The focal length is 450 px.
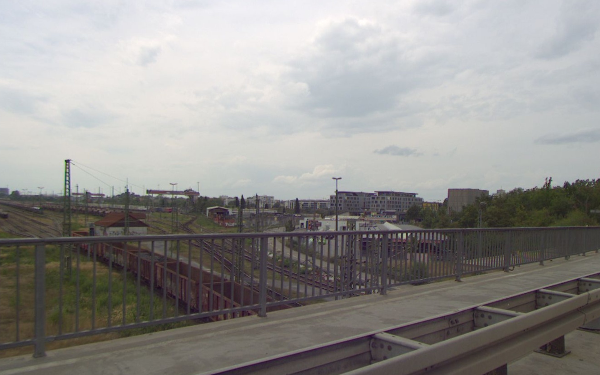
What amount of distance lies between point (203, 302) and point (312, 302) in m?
13.2

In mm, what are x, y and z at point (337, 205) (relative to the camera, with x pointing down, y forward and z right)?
(1748, 44199, 3753)

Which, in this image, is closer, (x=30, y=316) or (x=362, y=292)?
(x=30, y=316)

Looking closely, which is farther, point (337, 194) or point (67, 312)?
point (337, 194)

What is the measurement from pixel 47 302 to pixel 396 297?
116 feet

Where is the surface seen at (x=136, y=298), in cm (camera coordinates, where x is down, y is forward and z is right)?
(975, 4044, -1480)

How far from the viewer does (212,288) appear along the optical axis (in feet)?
124

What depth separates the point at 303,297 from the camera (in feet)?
154

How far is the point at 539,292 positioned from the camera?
7.44 m

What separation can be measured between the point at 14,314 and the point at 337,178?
102ft

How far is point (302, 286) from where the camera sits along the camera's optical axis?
181 feet

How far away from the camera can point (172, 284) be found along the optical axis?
4431 cm

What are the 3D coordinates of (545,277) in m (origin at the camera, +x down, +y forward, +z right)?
(1.81, 9.21, 5.13)

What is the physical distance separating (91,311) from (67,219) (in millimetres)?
17289

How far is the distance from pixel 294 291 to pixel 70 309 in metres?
22.9

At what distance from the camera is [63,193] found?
5271 cm

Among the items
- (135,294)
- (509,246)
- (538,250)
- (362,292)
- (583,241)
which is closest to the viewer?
(509,246)

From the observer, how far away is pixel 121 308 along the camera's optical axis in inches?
1467

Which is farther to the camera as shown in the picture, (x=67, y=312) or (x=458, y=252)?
(x=67, y=312)

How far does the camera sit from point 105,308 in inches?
1447

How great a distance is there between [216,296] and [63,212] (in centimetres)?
2849

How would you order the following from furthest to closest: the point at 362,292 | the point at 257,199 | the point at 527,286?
the point at 257,199
the point at 362,292
the point at 527,286

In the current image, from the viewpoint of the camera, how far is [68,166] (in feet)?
174
